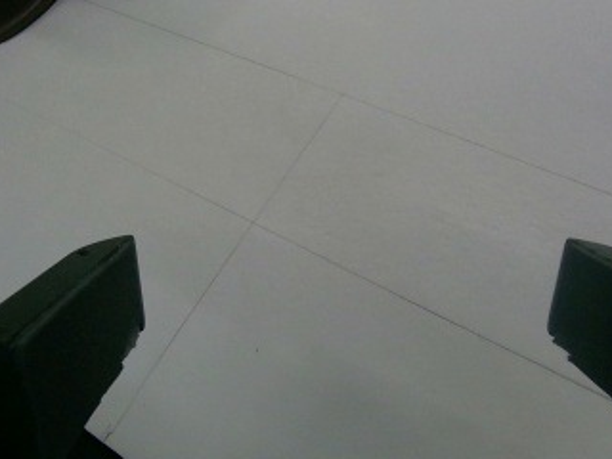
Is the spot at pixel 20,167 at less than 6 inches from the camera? no
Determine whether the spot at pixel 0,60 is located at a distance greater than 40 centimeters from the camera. no
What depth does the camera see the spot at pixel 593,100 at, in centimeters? approx. 22.2 centimeters
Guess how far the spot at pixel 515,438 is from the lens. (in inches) approx. 6.1 inches
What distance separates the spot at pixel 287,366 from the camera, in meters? approx. 0.171 meters
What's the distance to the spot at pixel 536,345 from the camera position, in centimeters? approx. 16.8 centimeters
